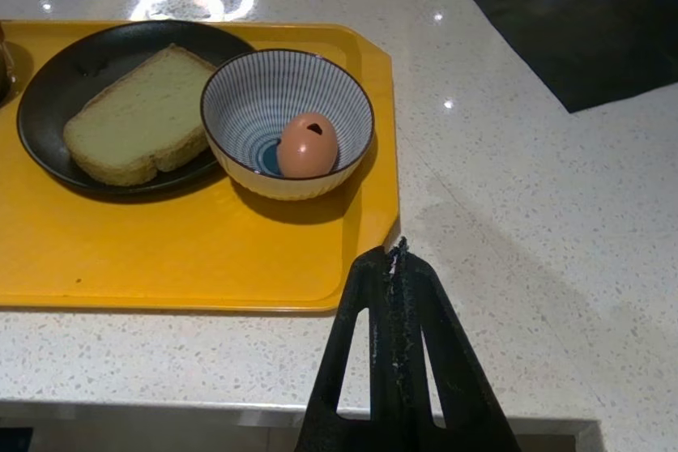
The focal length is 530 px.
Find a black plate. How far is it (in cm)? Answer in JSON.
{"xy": [54, 90], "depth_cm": 43.3}
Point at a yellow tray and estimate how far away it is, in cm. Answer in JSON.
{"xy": [62, 259], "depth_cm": 36.7}
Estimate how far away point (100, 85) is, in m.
0.443
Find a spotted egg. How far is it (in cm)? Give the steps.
Location: (309, 146)
Edges: (307, 113), (307, 179)
Span in the image = 179 − 113 = 66 px
True span ≈ 4.4 cm
Depth = focal length × true span / span in the image = 530 × 4.4 / 66 = 35.3 cm
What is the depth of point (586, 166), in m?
0.428
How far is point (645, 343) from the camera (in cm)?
34.8
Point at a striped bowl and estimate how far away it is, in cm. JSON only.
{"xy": [272, 90], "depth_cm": 37.7}
